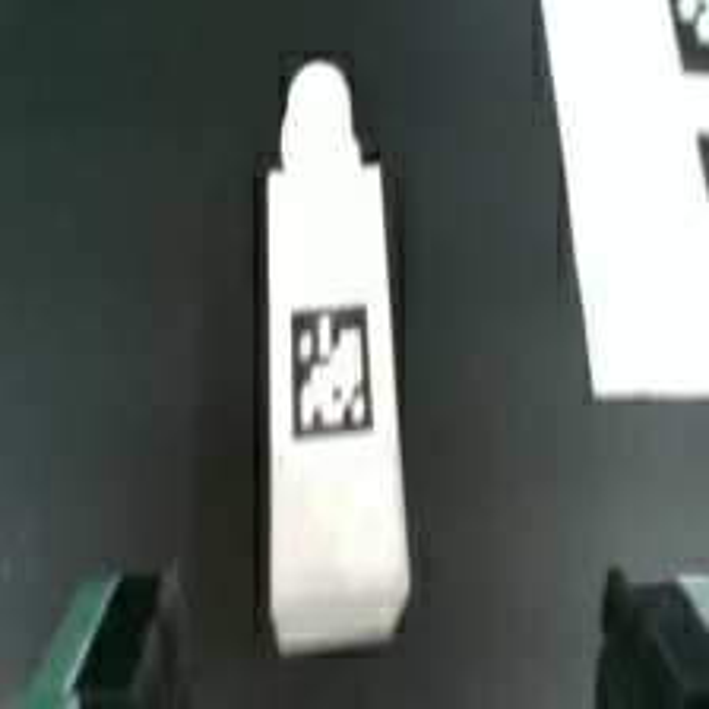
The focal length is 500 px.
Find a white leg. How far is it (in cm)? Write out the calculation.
Pixel: (337, 365)
Opposite edges: (273, 359), (394, 359)
Span in pixels = 394 − 273 = 121 px
True span ≈ 3.0 cm
Distance from the camera = focal length × true span / span in pixels = 500 × 3.0 / 121 = 12.4 cm
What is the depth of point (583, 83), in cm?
19.1
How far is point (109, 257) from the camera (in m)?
0.160
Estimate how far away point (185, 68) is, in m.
0.180
